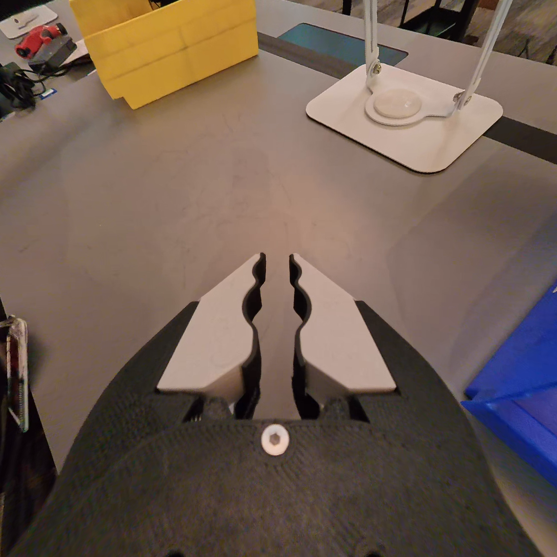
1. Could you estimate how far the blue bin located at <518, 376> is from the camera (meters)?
0.132 m
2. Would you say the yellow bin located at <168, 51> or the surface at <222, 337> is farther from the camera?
the yellow bin located at <168, 51>
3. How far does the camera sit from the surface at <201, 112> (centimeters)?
40.0 cm
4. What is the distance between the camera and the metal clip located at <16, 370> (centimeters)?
23.2 cm
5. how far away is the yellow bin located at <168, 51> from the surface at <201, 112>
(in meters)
0.104 m
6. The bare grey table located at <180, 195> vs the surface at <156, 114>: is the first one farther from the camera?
nope
